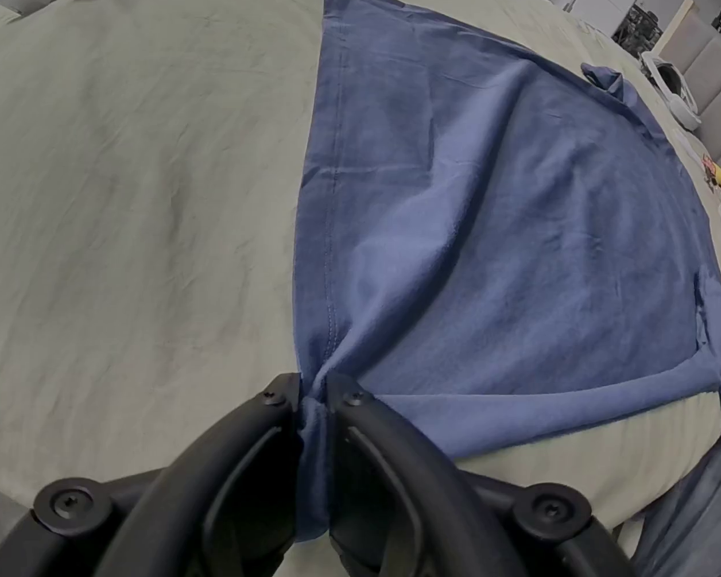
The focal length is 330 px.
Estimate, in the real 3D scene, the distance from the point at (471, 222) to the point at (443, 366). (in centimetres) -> 8.9 cm
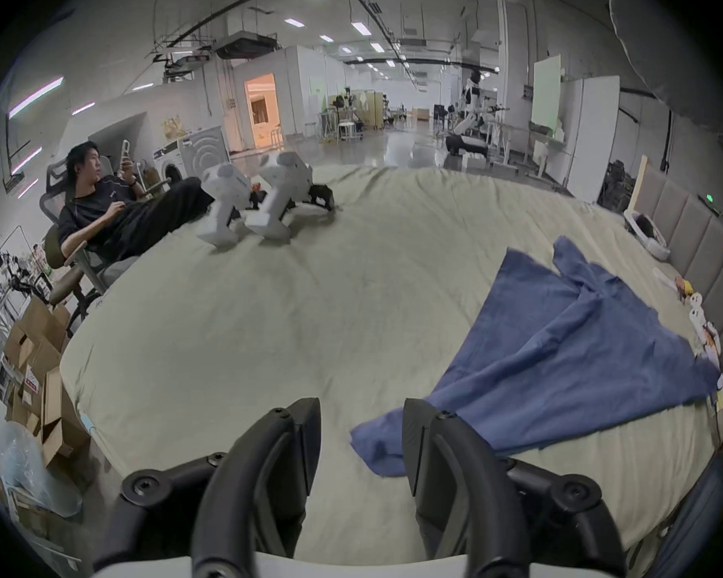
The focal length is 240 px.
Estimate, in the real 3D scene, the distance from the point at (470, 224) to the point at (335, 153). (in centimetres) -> 417.1 cm
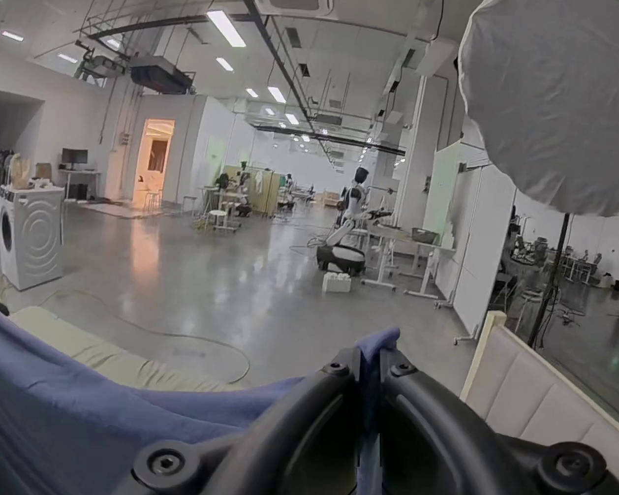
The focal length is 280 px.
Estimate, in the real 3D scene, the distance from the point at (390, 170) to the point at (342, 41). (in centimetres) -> 329.9 cm
